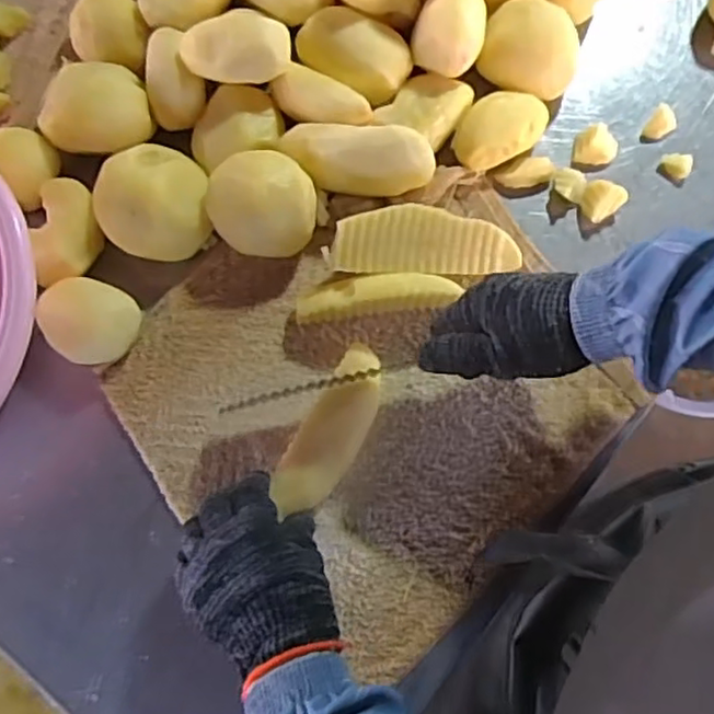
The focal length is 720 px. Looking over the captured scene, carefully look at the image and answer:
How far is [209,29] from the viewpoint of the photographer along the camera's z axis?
52.0 centimetres

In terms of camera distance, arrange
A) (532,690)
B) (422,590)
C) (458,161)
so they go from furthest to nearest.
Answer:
(458,161) > (422,590) > (532,690)

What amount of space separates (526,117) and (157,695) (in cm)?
50.4

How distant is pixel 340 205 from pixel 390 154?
61mm

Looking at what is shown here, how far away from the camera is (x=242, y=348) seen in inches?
21.26

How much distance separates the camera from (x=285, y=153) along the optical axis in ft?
1.758

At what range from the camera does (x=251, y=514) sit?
0.440 m

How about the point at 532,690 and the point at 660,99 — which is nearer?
the point at 532,690

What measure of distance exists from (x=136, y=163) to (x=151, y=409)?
18.1 centimetres

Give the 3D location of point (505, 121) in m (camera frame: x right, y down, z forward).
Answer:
(0.115, -0.183, 0.555)

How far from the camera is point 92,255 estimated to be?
534mm

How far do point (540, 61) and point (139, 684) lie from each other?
1.792 ft

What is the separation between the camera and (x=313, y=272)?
0.555 meters

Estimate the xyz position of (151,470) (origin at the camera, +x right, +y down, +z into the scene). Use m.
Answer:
(-0.150, 0.083, 0.522)

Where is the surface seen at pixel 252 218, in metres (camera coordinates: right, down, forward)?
(-0.075, -0.100, 0.516)

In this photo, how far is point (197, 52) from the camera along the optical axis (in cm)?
52.3

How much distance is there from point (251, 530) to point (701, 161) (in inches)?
18.11

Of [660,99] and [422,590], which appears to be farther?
[660,99]

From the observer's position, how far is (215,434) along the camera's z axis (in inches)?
20.73

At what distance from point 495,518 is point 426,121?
303mm

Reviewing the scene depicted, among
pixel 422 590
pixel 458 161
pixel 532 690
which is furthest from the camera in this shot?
pixel 458 161

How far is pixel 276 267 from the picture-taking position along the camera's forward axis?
0.553 meters
